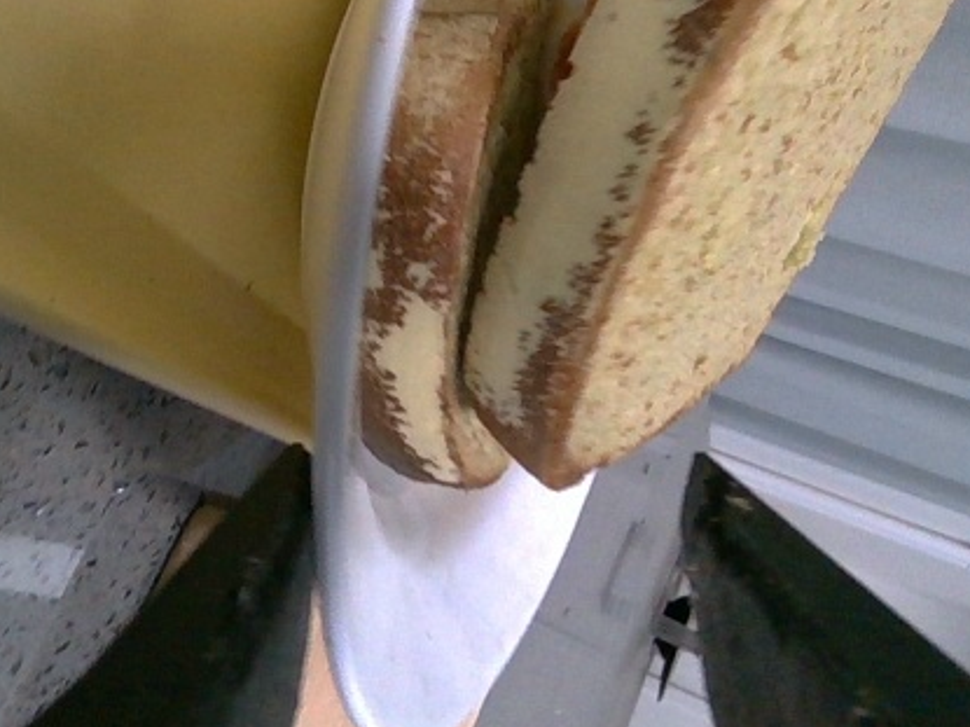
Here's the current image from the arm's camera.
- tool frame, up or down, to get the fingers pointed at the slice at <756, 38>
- up
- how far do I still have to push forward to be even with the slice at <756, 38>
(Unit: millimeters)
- about 20mm
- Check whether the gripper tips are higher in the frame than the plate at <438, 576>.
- yes
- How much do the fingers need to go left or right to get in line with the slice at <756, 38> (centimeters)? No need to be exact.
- 3cm right
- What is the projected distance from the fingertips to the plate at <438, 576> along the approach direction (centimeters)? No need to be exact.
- about 5cm
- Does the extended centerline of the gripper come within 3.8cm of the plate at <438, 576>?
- no
